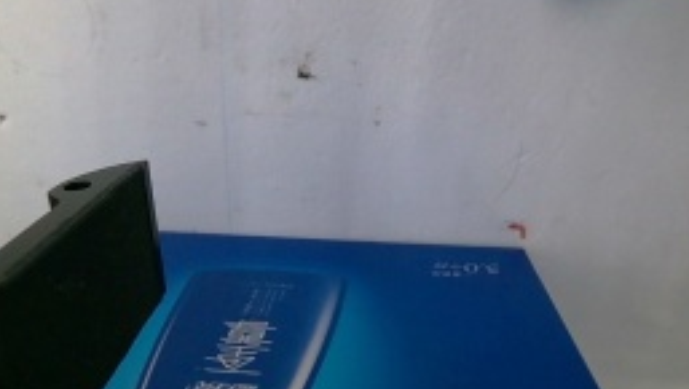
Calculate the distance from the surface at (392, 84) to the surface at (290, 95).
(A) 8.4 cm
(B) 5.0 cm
(B)
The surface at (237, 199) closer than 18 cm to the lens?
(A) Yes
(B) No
(B)
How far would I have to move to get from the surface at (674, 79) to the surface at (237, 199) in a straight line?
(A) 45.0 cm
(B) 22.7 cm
(B)
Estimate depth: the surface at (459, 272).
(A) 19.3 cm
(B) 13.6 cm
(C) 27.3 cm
(C)
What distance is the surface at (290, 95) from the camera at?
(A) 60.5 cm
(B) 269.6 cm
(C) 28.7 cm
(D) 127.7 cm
(C)
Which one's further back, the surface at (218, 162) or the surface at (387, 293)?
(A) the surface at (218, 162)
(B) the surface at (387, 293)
(A)
